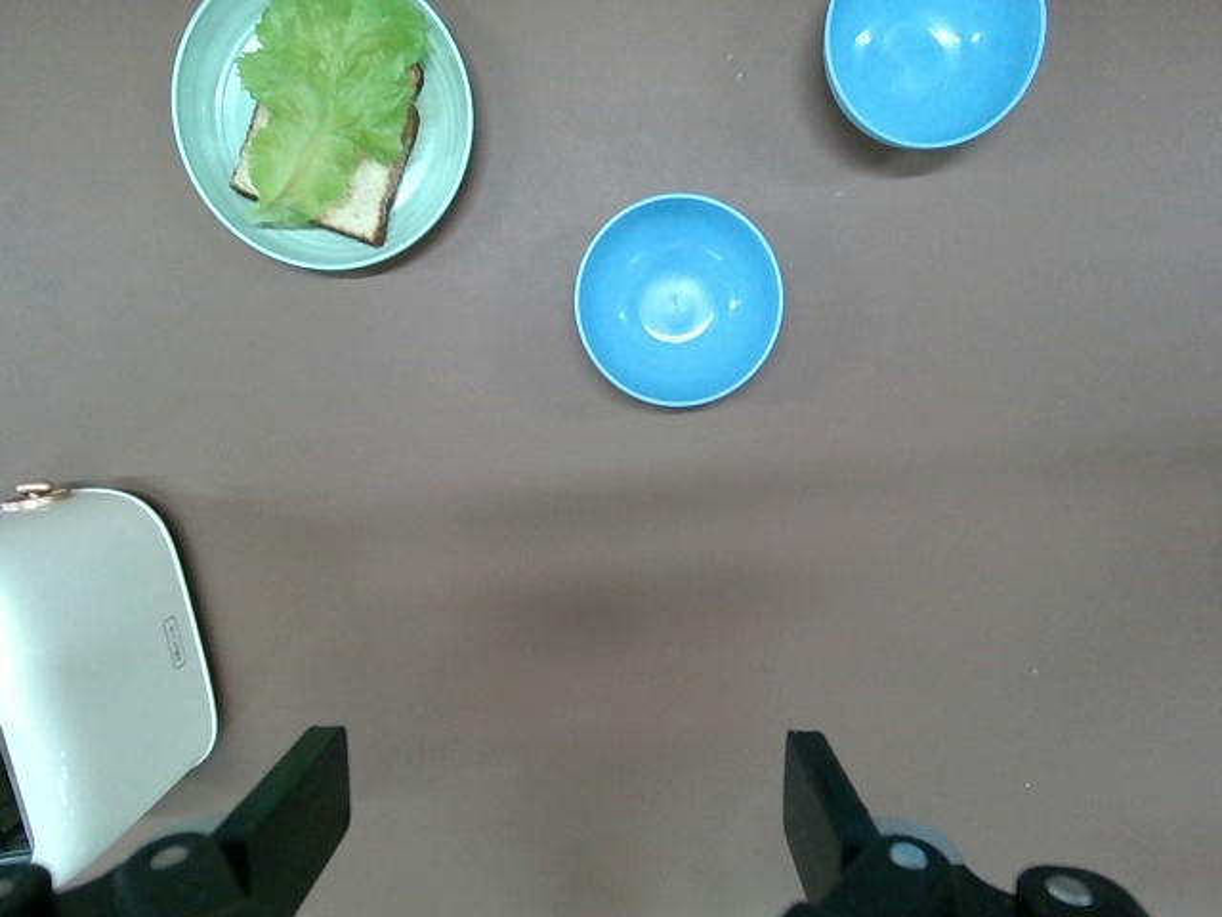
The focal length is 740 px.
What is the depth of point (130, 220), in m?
0.517
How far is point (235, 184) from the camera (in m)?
0.494
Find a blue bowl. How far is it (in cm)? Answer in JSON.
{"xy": [680, 295], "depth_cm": 50.8}
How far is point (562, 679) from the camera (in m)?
0.573
